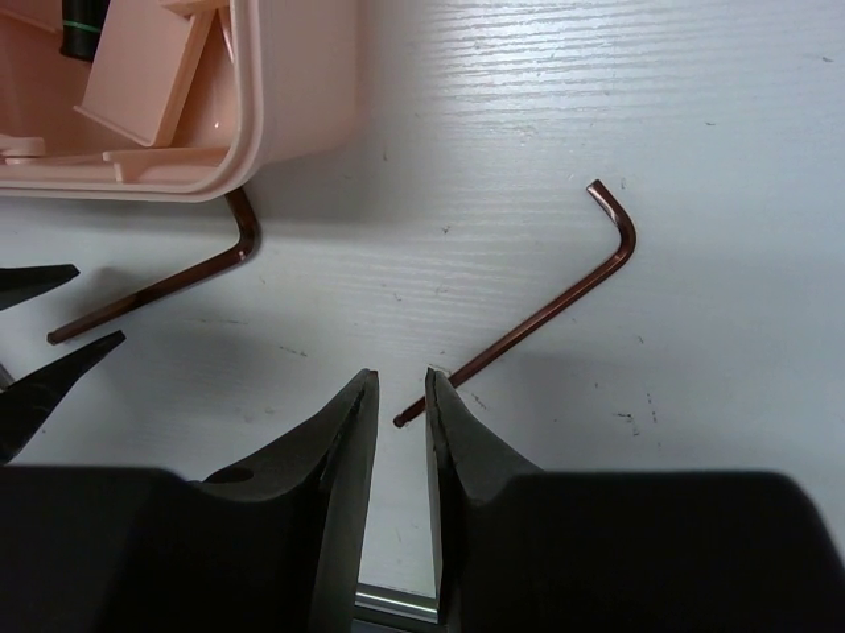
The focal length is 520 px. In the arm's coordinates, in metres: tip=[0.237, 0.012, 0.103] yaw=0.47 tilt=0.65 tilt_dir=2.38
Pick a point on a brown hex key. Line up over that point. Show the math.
Brown hex key: pixel (597, 190)
Spot straight below the gripper: (460, 304)
Error right in the image ≈ 0.054 m
Error up in the image ≈ 0.052 m
Image right, in the arm's axes = (cos(yaw), sin(yaw)) = (cos(0.47), sin(0.47)) = (0.892, 0.453)
Image up, in the arm's axes = (-sin(yaw), cos(yaw)) = (-0.453, 0.892)
Move = error right × image right + error up × image up = 0.054 × (0.892, 0.453) + 0.052 × (-0.453, 0.892) = (0.025, 0.071) m
New position = tip + move = (0.237, 0.012) + (0.025, 0.071) = (0.262, 0.083) m
Distance to move = √(0.025² + 0.071²) = 0.075 m
Already lined up (within 0.02 m)? 0.075 ≥ 0.02, so no
